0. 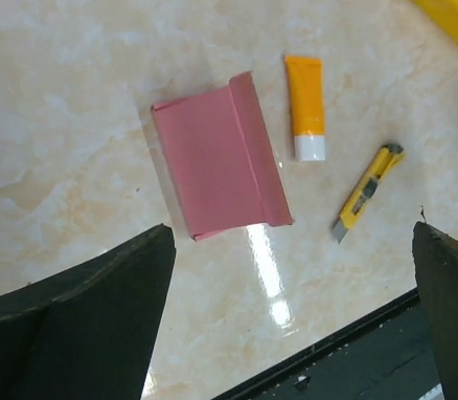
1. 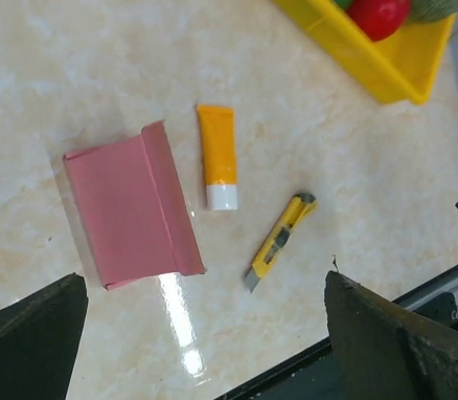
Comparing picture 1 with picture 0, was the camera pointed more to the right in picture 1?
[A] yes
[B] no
[A] yes

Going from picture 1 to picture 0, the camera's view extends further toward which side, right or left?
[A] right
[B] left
[B] left

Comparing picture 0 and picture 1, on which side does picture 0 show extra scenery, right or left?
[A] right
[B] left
[B] left

